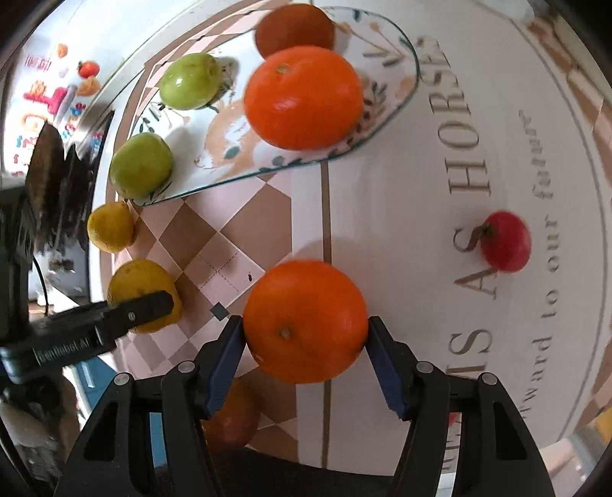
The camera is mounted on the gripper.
Question: Please report the distance between the lens and the point at x=385, y=189.
A. 19.7 centimetres B. 12.6 centimetres C. 8.1 centimetres D. 5.2 centimetres
Answer: B

Question: I'm checking: the point at x=349, y=146 further than 8 centimetres from the camera?
A. No B. Yes
Answer: B

Question: Estimate the true distance between the point at x=349, y=146 and the point at x=495, y=213.
A. 16.2 centimetres B. 4.4 centimetres C. 2.3 centimetres D. 8.4 centimetres
Answer: D

Question: which is deeper the point at x=495, y=213 or the point at x=226, y=407
A. the point at x=495, y=213 B. the point at x=226, y=407
Answer: B

